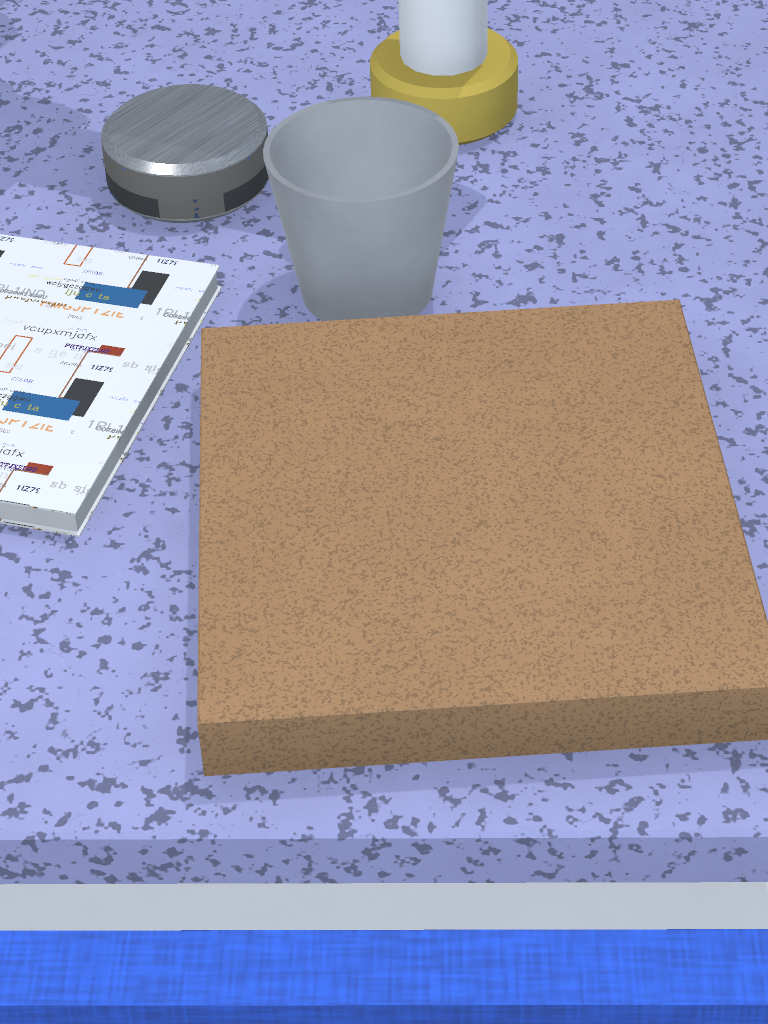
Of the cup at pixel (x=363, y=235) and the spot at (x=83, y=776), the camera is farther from the cup at pixel (x=363, y=235).
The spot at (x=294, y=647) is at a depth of 813 mm.
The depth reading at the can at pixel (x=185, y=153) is 1068 mm.
